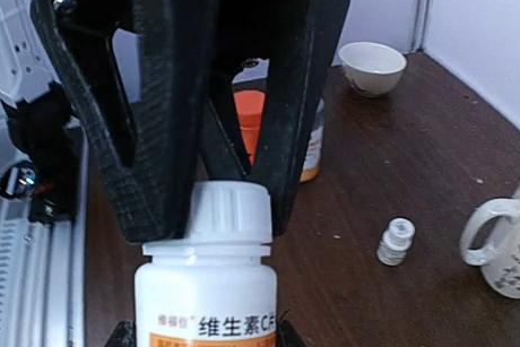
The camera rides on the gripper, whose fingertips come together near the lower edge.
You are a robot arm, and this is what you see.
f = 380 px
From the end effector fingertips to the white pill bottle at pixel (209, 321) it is 0.03 m.
